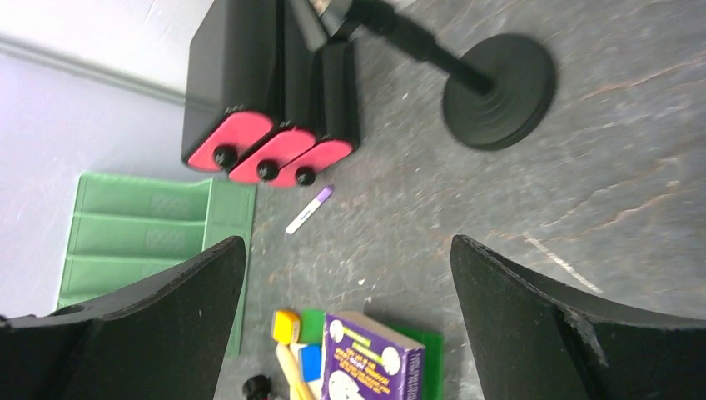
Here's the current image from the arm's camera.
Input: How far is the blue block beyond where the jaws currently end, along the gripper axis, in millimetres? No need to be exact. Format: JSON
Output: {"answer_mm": 58}
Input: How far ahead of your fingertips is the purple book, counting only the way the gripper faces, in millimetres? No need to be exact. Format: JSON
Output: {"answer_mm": 19}
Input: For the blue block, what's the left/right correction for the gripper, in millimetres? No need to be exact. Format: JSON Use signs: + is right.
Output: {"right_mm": -51}
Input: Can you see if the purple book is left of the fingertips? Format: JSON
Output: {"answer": false}
